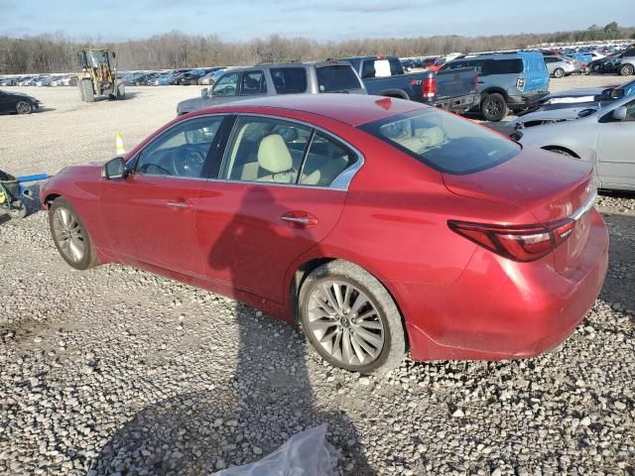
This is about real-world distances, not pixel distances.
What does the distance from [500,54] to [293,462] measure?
15.8 m

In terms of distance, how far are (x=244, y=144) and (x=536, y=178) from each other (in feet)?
6.34

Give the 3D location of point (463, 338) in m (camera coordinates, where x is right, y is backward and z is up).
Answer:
(0.78, -2.71, -0.54)

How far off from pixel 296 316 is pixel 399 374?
2.57ft

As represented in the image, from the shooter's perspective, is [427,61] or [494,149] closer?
[494,149]

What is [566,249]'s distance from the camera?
105 inches

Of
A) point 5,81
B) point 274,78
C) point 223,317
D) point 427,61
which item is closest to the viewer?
point 223,317

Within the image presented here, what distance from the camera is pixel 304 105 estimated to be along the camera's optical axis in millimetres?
3539

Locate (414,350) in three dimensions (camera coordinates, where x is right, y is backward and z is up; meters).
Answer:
(0.56, -2.92, -0.65)

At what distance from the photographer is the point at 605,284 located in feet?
13.6

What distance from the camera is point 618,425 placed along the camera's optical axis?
264 cm

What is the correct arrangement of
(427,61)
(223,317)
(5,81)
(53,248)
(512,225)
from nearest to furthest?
(512,225) < (223,317) < (53,248) < (427,61) < (5,81)

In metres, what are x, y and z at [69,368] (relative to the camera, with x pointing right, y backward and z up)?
(-1.70, -3.50, -0.90)

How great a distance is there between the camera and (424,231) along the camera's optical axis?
2.64 meters

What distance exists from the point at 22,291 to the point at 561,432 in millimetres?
4636

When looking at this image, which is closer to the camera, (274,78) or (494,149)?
(494,149)

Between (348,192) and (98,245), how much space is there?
2881mm

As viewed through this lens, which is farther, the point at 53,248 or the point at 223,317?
the point at 53,248

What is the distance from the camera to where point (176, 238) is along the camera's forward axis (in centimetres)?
391

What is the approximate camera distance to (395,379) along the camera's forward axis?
315 centimetres

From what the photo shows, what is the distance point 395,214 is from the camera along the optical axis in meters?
2.74

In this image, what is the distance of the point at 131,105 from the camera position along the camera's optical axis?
29219 mm

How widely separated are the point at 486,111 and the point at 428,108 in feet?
38.3
